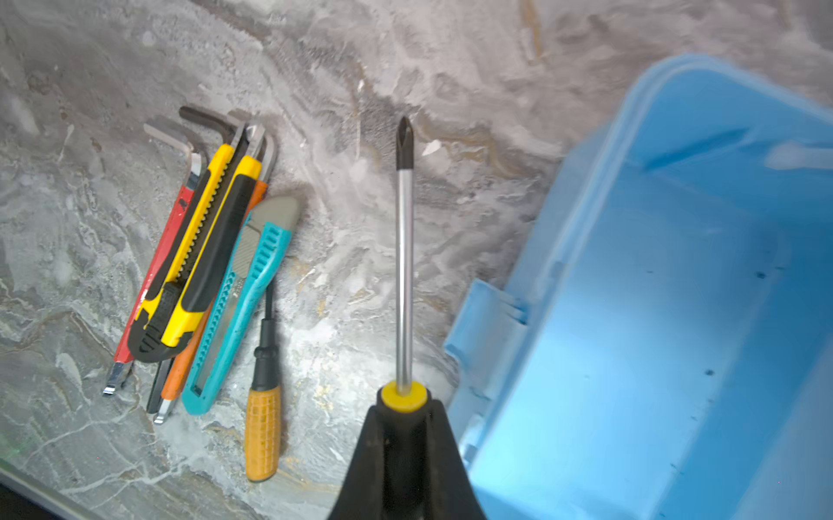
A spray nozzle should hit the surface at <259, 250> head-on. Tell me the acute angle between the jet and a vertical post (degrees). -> 6
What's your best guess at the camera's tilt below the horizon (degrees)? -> 87
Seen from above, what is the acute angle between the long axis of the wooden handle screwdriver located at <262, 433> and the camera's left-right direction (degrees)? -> 90
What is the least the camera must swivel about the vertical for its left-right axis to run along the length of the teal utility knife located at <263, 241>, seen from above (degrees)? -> 63
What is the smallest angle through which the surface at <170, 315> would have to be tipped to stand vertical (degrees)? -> 87
